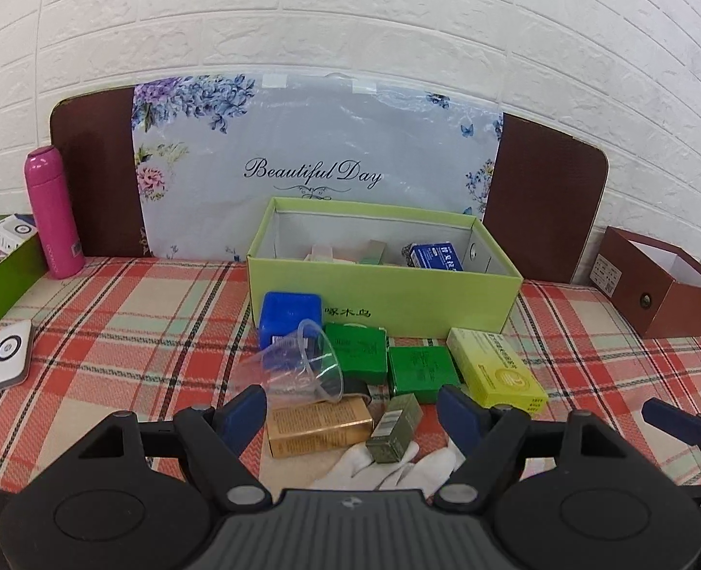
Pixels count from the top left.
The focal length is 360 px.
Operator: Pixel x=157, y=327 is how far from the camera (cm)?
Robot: 35.6 cm
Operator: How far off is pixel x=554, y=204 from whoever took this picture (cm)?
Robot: 48.1 cm
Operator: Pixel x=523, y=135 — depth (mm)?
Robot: 426 mm
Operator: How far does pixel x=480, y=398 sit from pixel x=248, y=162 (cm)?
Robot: 37.7 cm
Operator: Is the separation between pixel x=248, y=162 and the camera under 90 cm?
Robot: Yes
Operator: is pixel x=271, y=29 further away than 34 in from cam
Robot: No
